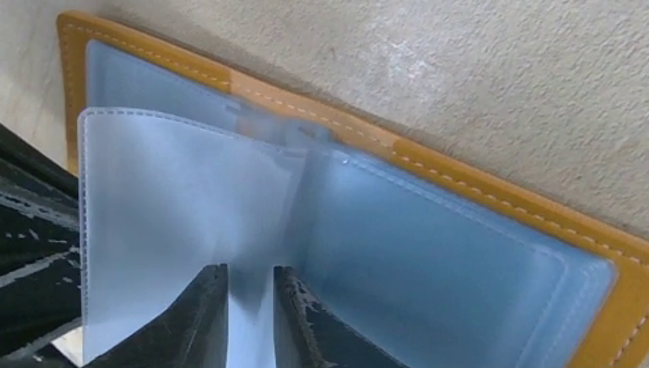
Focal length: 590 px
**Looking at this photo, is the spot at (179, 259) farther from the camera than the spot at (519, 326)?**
yes

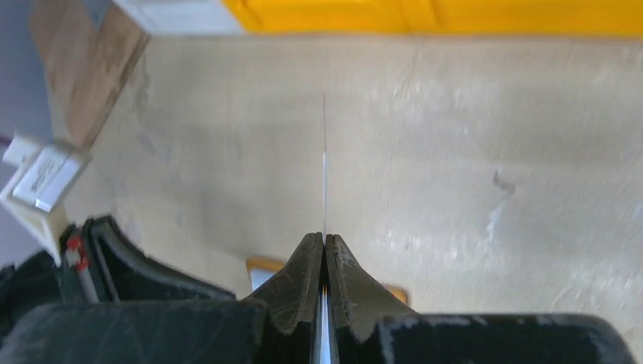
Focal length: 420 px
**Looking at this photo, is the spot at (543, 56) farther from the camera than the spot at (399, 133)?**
no

